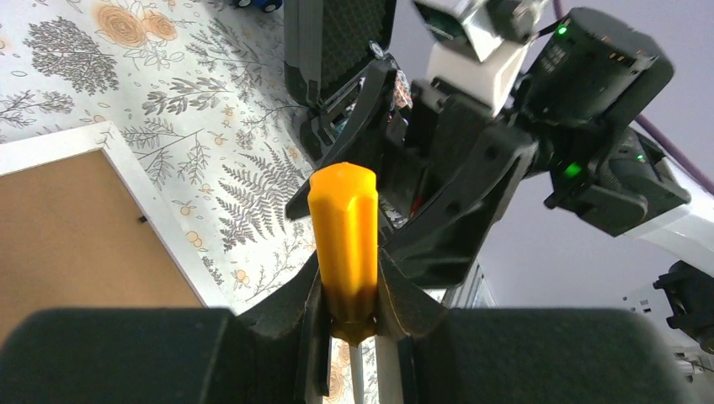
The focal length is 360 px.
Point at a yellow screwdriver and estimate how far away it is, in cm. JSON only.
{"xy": [343, 198], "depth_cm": 8.3}
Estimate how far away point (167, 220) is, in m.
0.281
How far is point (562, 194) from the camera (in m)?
0.269
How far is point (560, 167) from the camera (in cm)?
27.5
